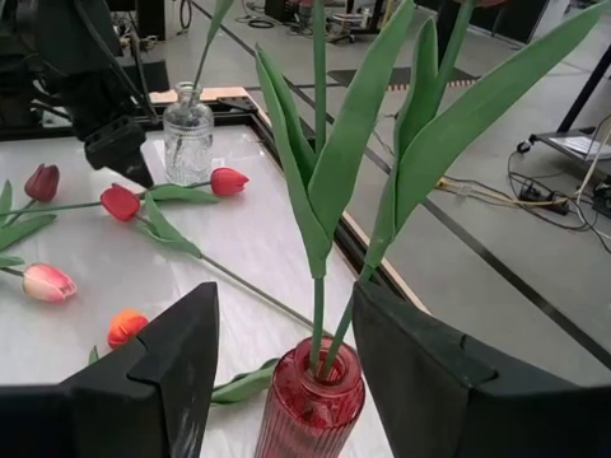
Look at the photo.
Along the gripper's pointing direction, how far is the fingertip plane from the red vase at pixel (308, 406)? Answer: around 2.5 in
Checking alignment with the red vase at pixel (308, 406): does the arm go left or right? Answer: right
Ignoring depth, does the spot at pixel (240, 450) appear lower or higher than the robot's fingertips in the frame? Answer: lower
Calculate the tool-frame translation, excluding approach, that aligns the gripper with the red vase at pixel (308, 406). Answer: right by 0.8 in; down by 3.8 in
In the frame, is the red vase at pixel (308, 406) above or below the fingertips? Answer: below
